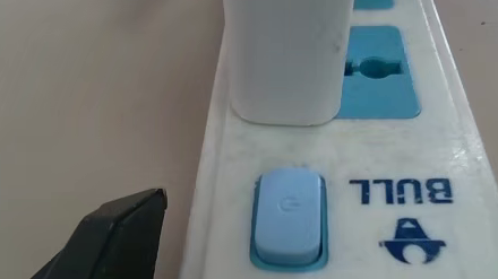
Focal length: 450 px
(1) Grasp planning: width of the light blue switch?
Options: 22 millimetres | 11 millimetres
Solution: 11 millimetres
